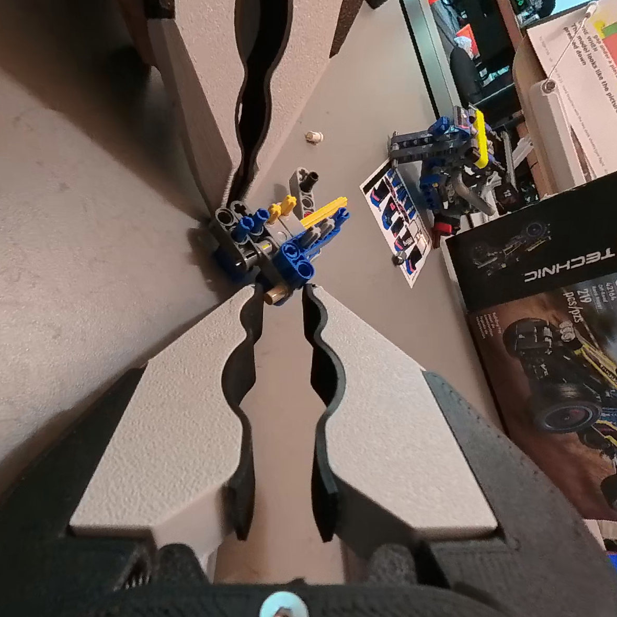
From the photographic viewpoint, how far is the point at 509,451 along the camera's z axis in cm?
7.7

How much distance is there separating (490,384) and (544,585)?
350 mm

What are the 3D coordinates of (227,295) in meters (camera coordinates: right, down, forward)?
(-0.032, -0.004, 0.157)

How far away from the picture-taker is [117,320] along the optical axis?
0.389 ft

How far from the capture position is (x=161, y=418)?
79 mm

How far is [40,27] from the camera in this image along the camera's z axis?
12.6cm

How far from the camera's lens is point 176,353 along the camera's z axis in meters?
0.096

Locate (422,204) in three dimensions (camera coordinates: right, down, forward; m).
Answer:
(0.096, -0.088, 0.377)

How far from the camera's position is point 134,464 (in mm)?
69

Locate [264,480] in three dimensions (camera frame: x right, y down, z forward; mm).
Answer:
(-16, 61, 145)

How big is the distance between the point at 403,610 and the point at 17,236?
11.5cm

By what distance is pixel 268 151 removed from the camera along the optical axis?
0.150 meters

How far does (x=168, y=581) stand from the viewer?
0.176ft

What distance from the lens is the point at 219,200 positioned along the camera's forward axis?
153 millimetres

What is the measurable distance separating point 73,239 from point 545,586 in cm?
12.7
